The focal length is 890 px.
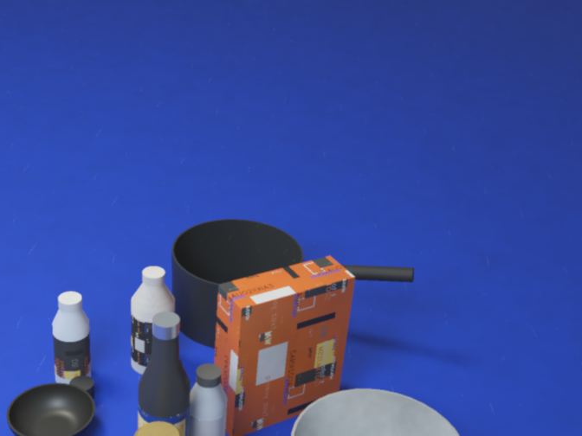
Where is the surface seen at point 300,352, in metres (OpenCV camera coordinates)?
(0.012, 0.174, 1.148)

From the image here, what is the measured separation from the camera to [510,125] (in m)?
2.210

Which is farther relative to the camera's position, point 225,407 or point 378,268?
point 378,268

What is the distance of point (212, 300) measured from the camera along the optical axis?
1.277 meters

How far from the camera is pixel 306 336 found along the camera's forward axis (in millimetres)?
1140

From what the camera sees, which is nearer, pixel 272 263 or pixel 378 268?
pixel 378 268

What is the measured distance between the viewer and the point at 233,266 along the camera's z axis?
147.1 cm

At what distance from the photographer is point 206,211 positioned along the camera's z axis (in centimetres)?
168.5

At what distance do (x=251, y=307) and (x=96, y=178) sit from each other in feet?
2.629

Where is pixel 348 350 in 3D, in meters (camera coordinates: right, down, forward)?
(0.087, 0.201, 1.343)

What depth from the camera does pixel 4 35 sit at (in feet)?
8.122

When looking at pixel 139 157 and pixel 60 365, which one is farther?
pixel 139 157

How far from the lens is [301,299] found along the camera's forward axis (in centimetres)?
110.4

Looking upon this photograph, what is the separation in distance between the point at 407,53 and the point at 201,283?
156.7 centimetres

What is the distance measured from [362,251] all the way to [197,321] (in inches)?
16.14

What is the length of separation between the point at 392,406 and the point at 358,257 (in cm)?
51.9

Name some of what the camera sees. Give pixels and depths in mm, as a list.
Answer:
- box [281, 341]: 1119 mm
- bottle [208, 403]: 1055 mm

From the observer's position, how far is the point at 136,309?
1207 mm
